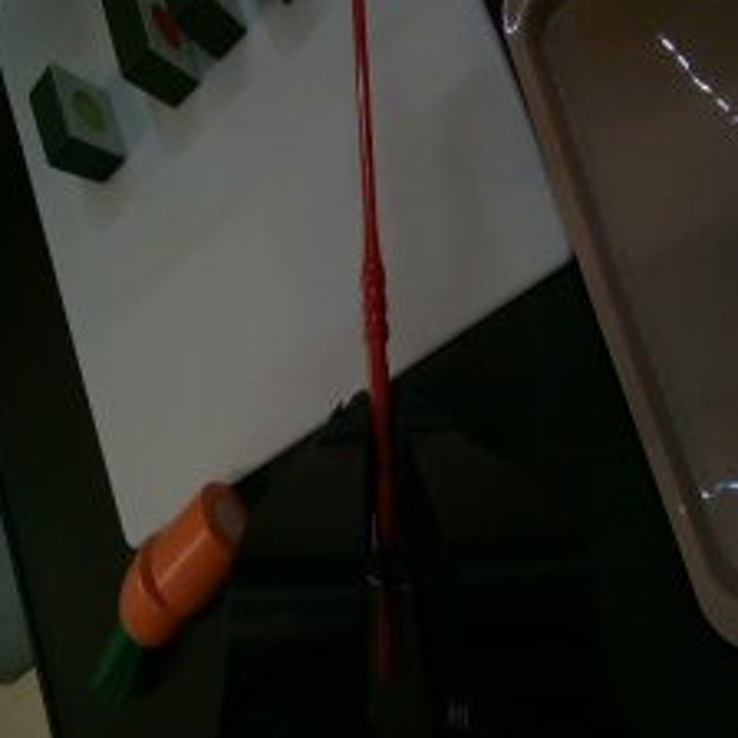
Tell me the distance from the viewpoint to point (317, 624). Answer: 70 mm
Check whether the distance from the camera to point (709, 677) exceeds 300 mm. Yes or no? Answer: no
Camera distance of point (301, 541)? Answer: 77 mm
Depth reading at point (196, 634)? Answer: 276 mm
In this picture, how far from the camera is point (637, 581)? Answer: 197 mm
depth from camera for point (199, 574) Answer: 244 mm
